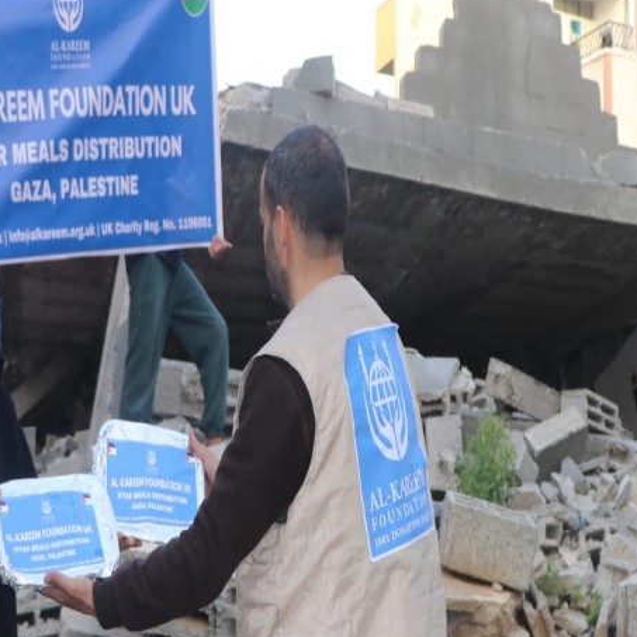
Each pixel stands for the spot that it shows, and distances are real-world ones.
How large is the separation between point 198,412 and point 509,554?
2.53m

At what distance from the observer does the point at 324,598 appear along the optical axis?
2.05m

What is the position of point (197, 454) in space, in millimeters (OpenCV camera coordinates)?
(-287, 323, 2641)

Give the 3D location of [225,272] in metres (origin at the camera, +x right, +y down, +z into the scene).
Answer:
(-0.68, -0.33, 8.28)

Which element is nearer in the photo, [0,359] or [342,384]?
[342,384]

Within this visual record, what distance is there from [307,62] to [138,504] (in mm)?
5735

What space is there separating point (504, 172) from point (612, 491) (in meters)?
2.37

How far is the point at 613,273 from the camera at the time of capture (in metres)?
9.40

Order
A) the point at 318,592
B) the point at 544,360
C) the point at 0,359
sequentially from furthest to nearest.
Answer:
1. the point at 544,360
2. the point at 0,359
3. the point at 318,592

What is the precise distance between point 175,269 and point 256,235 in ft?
9.44

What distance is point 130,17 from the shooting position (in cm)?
493

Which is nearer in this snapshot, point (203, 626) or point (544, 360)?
point (203, 626)

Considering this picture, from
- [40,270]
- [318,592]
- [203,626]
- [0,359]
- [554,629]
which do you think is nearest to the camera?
[318,592]

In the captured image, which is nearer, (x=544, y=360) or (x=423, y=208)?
(x=423, y=208)

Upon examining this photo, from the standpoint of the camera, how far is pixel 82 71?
4847 mm

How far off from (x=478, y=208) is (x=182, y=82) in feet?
11.7

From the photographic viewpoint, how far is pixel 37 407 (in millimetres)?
9571

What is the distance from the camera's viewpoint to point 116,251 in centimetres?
486

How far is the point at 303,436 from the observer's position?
2.06 metres

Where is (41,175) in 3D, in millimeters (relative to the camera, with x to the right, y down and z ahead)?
(-1160, -597, 4734)

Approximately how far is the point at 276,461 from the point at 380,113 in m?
6.24

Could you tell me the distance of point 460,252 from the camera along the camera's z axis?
866 centimetres

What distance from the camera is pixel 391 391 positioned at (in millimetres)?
2278
